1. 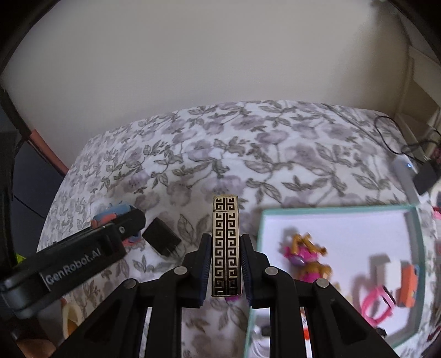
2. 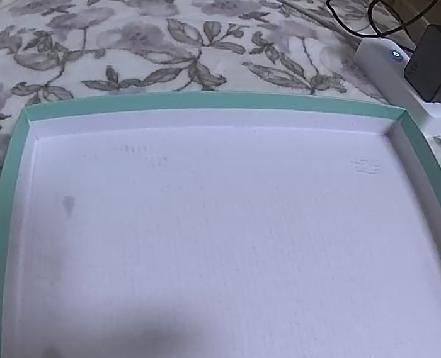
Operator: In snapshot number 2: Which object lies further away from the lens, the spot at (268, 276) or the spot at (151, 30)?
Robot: My answer is the spot at (151, 30).
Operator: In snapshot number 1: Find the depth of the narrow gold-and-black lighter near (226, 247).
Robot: Depth: 11.5 centimetres.
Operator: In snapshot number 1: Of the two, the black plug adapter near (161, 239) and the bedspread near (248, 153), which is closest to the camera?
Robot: Closer: the black plug adapter
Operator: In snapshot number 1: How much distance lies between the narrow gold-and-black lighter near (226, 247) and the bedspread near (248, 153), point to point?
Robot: Looks like 24.0 centimetres.
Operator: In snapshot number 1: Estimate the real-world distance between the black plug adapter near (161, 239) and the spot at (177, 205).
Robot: 7.6 centimetres or so.
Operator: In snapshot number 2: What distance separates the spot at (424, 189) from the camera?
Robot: It's 27.7 centimetres away.
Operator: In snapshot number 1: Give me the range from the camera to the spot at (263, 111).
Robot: Roughly 38.6 centimetres from the viewpoint.
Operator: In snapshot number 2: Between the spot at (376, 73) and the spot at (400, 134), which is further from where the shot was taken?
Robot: the spot at (376, 73)
